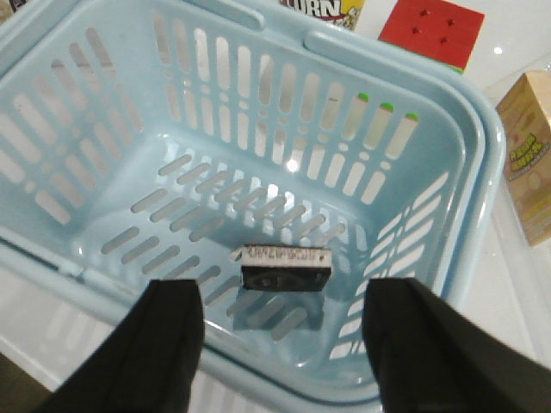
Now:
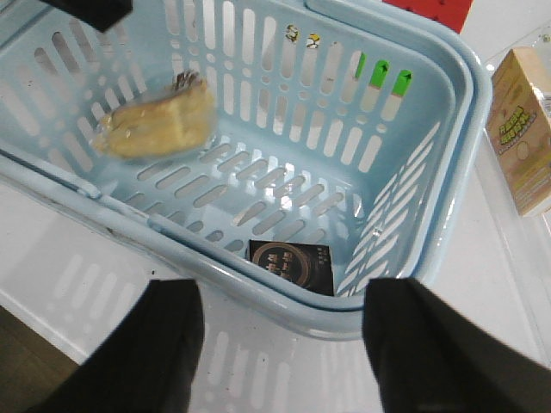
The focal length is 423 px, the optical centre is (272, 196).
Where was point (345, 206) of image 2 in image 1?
[347, 237]
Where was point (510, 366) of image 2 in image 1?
on the gripper
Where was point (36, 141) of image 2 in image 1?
[21, 187]
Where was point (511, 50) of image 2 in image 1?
[524, 74]
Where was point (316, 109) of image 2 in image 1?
[316, 143]
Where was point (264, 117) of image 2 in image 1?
[263, 147]
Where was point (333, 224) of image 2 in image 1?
[335, 258]
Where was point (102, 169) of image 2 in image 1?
[95, 203]
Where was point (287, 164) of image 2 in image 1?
[287, 193]
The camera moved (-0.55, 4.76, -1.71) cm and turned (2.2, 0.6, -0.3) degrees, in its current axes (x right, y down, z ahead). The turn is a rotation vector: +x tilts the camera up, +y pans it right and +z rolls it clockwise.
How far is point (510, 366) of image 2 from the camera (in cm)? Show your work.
Match in image 1: it moves with the camera, so can't triangulate
Estimated depth ≈ 7.3 cm
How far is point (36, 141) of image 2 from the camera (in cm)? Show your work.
Match in image 1: (21, 187)
Lens distortion: small
Without the rotation = (21, 187) rotated by (-2.2, -0.6, 0.3) degrees = (15, 202)
Parallax in y = 202 - 141 = 61 px
Pixels from centre = 202 - 196 = 6 px
Depth = (focal length * move down - pixels from centre * move ahead) / parallax = (423 * 4.76 - 6 * (-1.71)) / 61 = (2013.48 - (-10.26)) / 61 = 2023.74 / 61 = 33.2 cm
